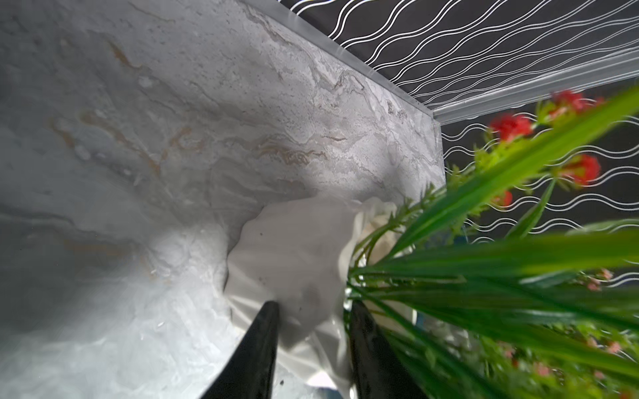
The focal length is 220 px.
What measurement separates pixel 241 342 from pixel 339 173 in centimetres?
16.2

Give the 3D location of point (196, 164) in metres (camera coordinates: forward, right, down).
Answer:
(0.121, -0.064, -0.013)

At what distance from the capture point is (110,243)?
3.69 inches

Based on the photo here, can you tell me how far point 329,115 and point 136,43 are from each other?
0.475ft

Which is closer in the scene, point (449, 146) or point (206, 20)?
point (206, 20)

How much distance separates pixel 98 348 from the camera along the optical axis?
8.9cm

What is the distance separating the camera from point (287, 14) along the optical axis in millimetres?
184

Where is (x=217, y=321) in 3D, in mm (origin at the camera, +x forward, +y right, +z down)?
(123, -54, 68)

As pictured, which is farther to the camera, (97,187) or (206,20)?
(206,20)

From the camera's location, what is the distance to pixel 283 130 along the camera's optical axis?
0.17m

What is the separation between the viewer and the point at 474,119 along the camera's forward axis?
1.746 feet

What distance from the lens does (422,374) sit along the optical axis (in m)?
0.08

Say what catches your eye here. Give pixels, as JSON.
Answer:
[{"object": "potted gypsophila", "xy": [293, 248]}]

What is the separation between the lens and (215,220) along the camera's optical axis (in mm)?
126

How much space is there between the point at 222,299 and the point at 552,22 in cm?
48.0

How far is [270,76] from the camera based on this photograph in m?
0.16

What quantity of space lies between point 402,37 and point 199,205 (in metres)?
0.30

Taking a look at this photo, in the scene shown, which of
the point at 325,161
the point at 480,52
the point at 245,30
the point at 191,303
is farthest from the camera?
the point at 480,52
